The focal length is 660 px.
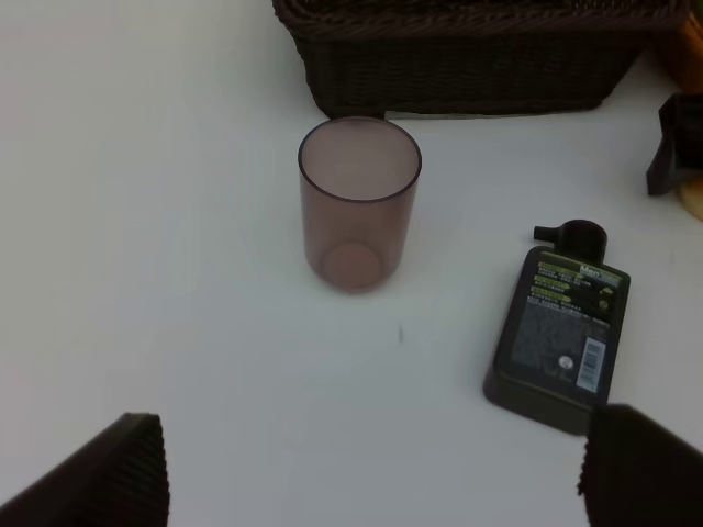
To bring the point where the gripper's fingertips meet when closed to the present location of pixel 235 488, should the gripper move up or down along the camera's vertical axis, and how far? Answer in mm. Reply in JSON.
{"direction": "down", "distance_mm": 89}

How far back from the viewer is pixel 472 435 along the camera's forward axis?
0.387 m

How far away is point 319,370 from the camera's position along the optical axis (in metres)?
0.405

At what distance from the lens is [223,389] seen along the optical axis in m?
0.395

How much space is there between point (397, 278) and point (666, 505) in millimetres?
353

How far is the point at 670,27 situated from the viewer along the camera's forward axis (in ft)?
1.563

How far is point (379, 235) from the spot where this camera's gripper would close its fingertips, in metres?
0.264

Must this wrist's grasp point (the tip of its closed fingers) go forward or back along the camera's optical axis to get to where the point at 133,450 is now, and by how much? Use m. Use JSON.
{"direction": "back", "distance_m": 0.018}

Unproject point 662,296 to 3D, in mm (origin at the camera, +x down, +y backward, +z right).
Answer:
(19, -447, 203)

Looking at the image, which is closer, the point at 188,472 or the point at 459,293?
the point at 188,472

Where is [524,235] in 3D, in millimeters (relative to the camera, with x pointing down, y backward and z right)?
(-23, -472, 118)

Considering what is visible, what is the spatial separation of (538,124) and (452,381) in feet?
0.795

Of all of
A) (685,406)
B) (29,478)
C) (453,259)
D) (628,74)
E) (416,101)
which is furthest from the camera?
(628,74)

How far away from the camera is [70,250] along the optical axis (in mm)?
444

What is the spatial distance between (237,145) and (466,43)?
0.183 metres

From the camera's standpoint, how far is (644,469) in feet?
0.329

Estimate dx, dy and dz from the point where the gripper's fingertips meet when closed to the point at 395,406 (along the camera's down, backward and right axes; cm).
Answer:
(5.2, -27.0, 1.9)

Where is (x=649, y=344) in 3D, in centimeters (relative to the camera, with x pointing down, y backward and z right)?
(4.8, -42.6, 18.5)

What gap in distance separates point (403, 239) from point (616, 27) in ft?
0.690

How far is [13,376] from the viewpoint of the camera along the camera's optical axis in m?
0.393

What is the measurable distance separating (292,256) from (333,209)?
0.098 m

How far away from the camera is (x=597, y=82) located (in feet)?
1.677

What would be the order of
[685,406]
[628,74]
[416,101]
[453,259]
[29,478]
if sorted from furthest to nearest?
[628,74], [416,101], [453,259], [685,406], [29,478]

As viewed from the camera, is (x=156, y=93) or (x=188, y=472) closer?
(x=188, y=472)

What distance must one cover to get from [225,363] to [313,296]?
0.071m

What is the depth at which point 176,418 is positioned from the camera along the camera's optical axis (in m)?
0.383

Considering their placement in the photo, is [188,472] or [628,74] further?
[628,74]
